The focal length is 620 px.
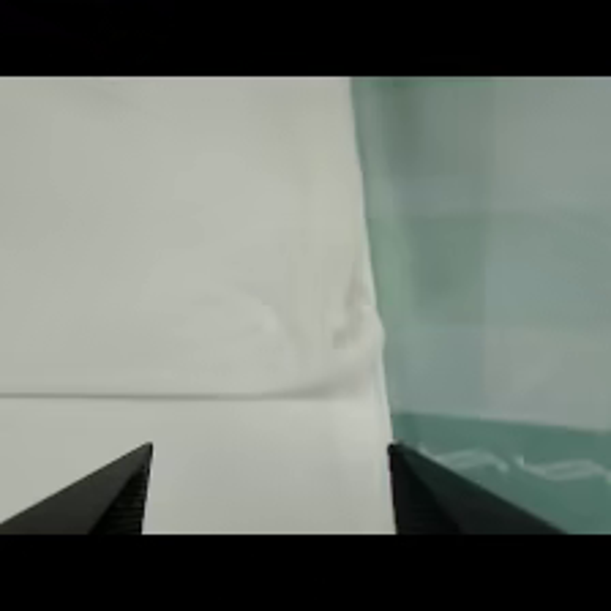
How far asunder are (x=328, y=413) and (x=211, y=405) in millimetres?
59

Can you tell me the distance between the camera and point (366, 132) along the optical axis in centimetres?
21.6

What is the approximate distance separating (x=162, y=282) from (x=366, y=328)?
9.6 cm

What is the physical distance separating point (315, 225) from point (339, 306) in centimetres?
3.5

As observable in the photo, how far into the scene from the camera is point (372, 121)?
214 millimetres

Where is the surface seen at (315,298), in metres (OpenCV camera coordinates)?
(0.020, -0.017, 0.255)

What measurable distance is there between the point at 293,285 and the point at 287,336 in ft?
0.081

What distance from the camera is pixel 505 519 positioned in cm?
13.9

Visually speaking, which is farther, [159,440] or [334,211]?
[159,440]

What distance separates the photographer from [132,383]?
0.319 metres

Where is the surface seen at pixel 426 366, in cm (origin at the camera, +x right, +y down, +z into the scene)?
(6.5, 1.1, 25.1)

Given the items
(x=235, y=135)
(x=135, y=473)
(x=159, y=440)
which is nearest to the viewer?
(x=135, y=473)

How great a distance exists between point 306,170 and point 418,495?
124mm

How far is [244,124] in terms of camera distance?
23.5 centimetres

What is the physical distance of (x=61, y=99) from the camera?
26.2 centimetres

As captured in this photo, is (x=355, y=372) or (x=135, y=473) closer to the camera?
(x=135, y=473)

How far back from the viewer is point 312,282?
0.252 meters

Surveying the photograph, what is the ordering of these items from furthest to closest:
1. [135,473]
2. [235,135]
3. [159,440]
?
[159,440] > [235,135] > [135,473]

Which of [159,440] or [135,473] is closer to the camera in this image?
[135,473]

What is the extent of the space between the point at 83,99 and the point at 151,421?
0.513ft

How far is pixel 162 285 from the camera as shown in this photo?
0.285m

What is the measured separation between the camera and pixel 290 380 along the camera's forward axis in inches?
10.92

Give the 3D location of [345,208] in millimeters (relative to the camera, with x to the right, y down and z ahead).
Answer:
(30, -49, 232)
